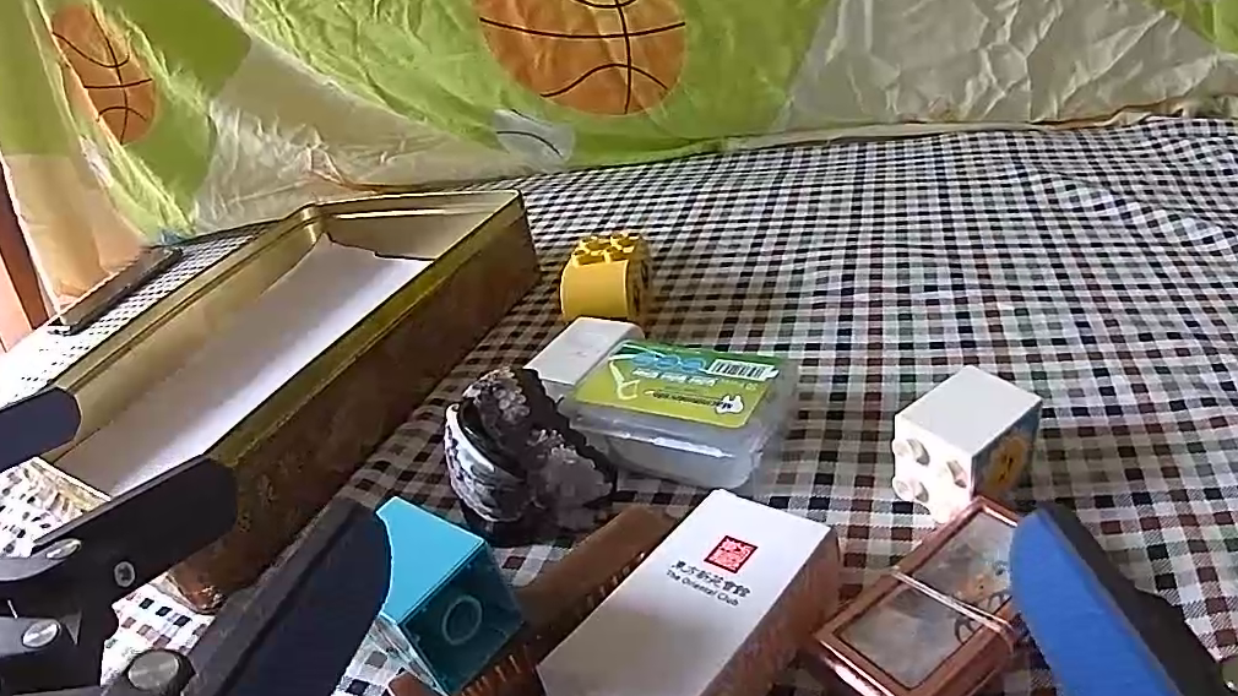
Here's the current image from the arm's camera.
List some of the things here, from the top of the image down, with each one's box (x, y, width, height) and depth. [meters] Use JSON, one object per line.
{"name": "gold metal tray", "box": [53, 191, 485, 419], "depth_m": 0.257}
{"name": "yellow toy block", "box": [560, 233, 92, 90], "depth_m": 0.344}
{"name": "clear plastic box", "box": [531, 319, 266, 170], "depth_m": 0.250}
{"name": "white toy block", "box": [892, 365, 151, 158], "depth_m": 0.210}
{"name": "teal toy block", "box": [379, 497, 144, 199], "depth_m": 0.158}

